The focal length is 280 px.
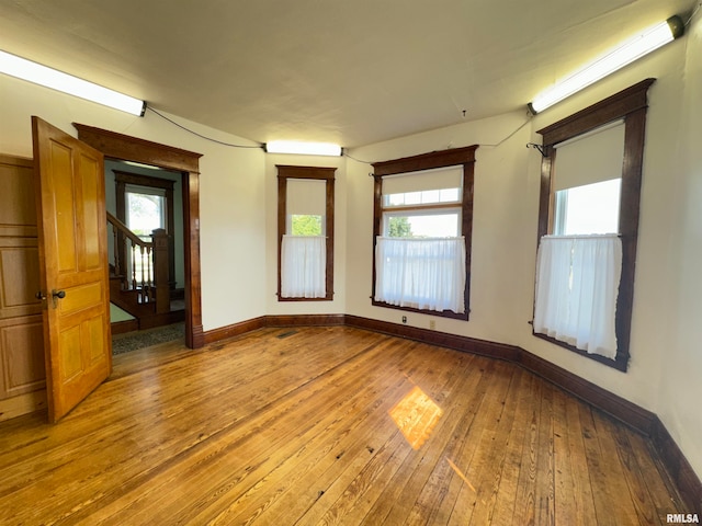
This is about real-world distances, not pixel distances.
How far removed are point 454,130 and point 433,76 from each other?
3.93 ft

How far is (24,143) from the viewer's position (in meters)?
2.27

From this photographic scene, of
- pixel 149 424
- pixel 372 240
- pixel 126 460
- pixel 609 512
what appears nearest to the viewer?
pixel 609 512

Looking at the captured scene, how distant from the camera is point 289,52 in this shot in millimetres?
2127

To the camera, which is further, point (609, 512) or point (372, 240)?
point (372, 240)

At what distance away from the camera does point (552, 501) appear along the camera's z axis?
148cm

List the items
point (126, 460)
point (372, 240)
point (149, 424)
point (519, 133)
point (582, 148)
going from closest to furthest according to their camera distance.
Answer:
point (126, 460) → point (149, 424) → point (582, 148) → point (519, 133) → point (372, 240)

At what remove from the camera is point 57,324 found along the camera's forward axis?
211cm

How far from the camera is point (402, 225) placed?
158 inches

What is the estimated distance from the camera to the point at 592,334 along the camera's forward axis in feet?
7.61

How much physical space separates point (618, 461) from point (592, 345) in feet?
2.81

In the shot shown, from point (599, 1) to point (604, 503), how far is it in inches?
113

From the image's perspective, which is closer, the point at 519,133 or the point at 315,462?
the point at 315,462

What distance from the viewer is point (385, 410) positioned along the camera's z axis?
230 centimetres

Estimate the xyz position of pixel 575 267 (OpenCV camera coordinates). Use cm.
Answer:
(198, 4, 246)

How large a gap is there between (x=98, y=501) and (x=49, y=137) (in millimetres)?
2413

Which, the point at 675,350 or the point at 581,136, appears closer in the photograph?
the point at 675,350

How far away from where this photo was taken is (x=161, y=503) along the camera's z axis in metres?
1.45

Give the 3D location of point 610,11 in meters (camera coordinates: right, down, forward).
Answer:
(1.63, -1.59, 1.76)

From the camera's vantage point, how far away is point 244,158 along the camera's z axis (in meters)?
4.00

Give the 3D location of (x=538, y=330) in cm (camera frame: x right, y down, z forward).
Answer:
(192, 69, 288)

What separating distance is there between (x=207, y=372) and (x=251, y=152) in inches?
118

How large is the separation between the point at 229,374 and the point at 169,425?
0.83 m
